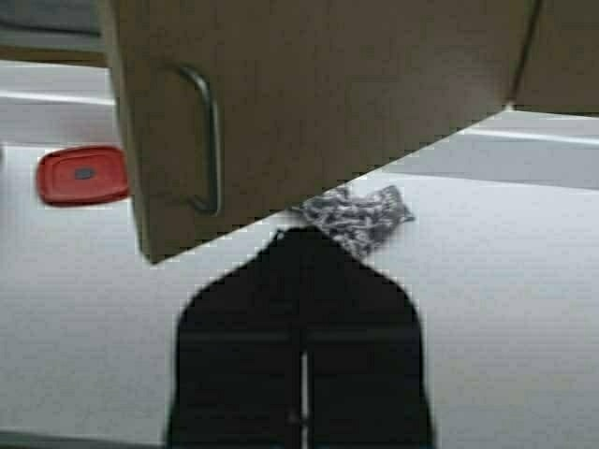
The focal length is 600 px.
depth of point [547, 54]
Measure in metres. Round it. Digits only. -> 0.61
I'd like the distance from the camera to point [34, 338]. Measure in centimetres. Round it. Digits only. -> 74
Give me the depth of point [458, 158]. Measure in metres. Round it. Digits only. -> 1.07
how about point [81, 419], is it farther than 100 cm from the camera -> no
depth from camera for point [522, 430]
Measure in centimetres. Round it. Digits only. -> 70
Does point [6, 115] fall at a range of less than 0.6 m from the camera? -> no
